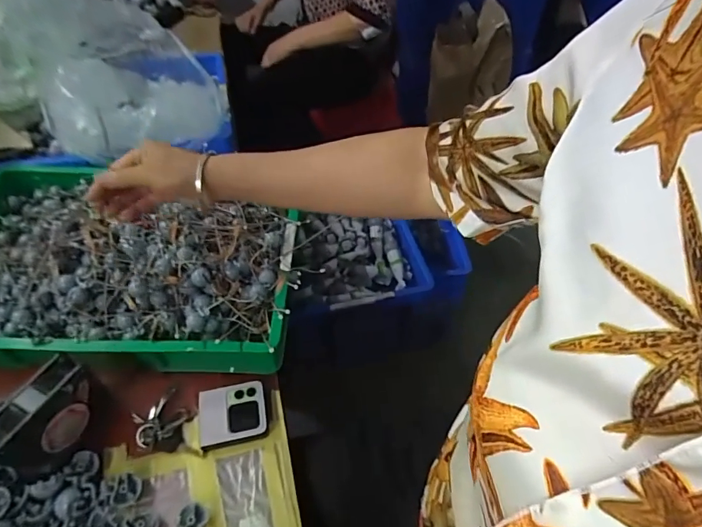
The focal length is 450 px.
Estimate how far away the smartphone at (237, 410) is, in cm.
59.8
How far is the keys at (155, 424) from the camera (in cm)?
59.6
